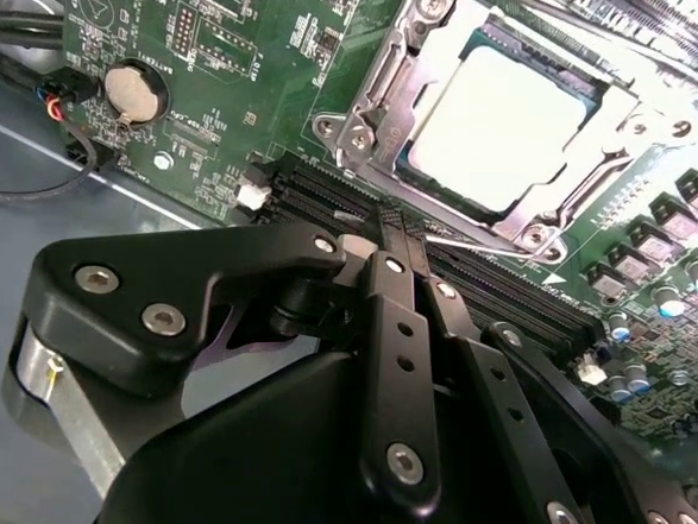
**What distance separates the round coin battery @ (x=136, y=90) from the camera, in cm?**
The camera is 16.4 cm from the round coin battery @ (x=136, y=90).

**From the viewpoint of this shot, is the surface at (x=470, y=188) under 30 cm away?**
Yes

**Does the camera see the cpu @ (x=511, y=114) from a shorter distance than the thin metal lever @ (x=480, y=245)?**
Yes

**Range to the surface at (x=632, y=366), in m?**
It's 0.196 m away.

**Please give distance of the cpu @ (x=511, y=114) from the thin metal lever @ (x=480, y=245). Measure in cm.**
Just about 5.4 cm.

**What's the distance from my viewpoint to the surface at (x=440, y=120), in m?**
It's 0.145 m away.

